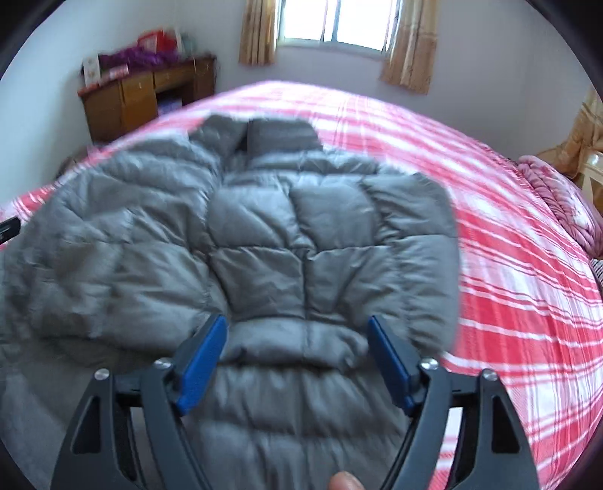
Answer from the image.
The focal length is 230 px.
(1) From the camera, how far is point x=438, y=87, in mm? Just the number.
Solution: 1171
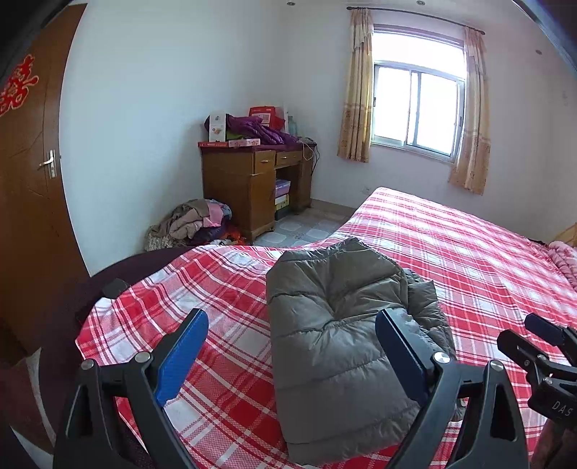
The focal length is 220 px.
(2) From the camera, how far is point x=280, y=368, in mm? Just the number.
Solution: 216
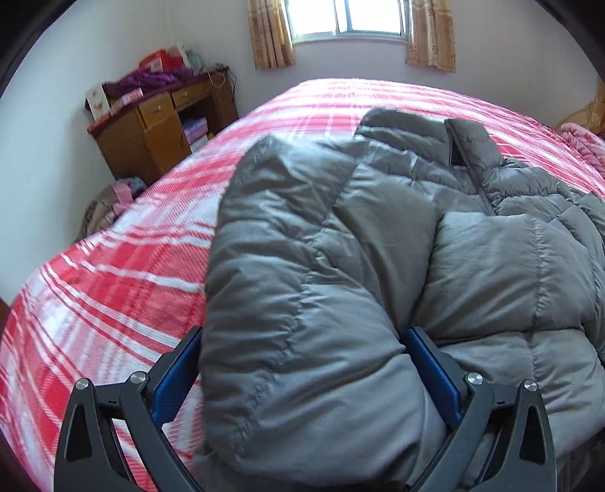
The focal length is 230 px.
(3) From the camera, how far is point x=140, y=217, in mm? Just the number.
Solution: 232
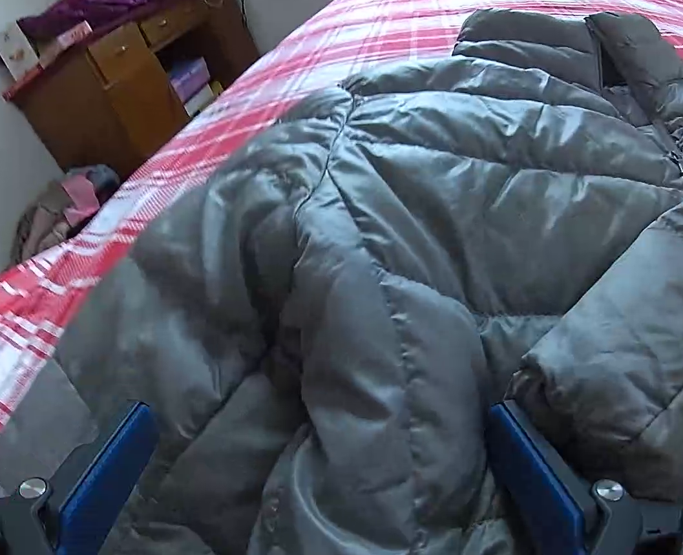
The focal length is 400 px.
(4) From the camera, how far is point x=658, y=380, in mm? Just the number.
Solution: 69
